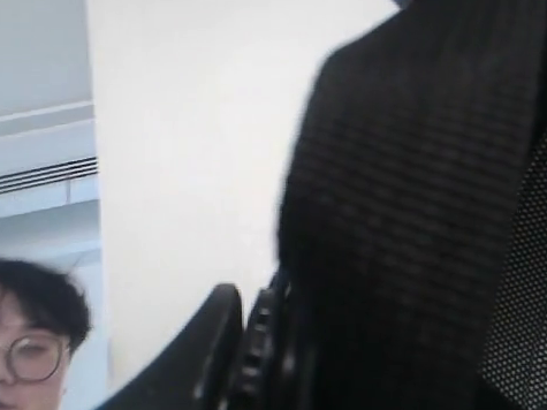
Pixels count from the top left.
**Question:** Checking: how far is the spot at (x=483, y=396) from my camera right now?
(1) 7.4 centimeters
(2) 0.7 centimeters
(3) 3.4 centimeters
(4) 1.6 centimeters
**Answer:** (1)

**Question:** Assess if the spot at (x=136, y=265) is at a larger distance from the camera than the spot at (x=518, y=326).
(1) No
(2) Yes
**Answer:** (2)

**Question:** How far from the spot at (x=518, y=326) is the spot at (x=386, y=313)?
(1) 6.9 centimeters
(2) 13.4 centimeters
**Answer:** (2)

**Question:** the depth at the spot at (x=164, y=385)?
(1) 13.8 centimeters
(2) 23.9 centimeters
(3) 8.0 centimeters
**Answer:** (3)

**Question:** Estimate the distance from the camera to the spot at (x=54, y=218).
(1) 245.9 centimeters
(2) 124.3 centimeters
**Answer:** (1)

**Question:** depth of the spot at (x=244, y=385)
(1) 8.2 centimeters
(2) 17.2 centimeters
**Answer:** (1)

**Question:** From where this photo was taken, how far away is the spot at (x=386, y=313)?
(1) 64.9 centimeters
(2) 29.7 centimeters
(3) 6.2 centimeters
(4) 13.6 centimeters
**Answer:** (3)

